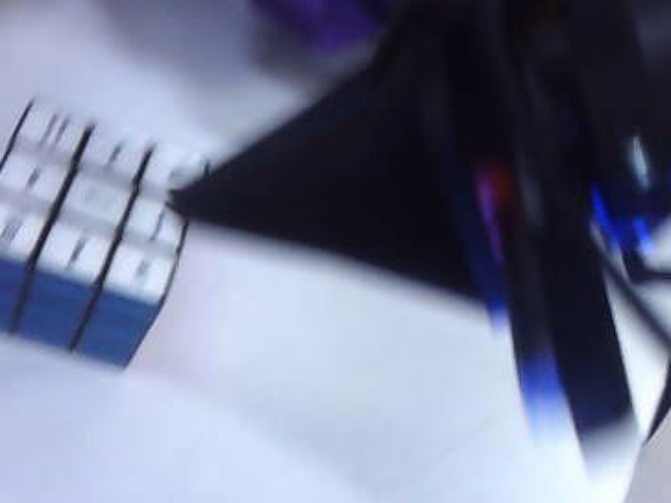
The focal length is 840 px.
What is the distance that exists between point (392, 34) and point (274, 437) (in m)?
0.174

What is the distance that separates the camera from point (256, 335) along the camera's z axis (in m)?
0.333

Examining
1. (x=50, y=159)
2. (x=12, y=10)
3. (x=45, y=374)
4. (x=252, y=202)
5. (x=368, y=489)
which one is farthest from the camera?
(x=12, y=10)

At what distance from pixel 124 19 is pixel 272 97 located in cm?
7.0

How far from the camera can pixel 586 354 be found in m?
0.138

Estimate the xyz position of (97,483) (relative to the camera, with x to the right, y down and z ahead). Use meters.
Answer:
(-0.076, 0.075, 0.285)

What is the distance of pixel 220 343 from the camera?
326 millimetres

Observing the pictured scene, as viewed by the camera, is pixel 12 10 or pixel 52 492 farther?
pixel 12 10

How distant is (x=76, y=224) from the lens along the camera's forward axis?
0.263 metres

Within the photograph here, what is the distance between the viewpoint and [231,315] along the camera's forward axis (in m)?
0.333

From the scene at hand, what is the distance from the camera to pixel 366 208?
186mm

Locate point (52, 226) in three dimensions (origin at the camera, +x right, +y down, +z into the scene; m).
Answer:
(-0.082, -0.007, 0.260)

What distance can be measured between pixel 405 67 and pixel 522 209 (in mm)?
50

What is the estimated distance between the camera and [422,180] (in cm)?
17.7

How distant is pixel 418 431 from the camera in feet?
1.118

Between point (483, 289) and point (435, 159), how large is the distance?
0.112 ft

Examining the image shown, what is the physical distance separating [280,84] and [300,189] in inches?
8.79

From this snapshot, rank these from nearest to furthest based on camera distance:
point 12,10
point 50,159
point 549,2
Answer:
point 549,2
point 50,159
point 12,10

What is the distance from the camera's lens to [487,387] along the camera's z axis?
36.4 centimetres

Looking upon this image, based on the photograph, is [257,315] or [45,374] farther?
[257,315]

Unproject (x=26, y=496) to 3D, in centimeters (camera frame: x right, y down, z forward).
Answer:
(-9.4, 7.6, 27.6)

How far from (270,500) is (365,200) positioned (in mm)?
158

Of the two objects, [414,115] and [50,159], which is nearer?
[414,115]
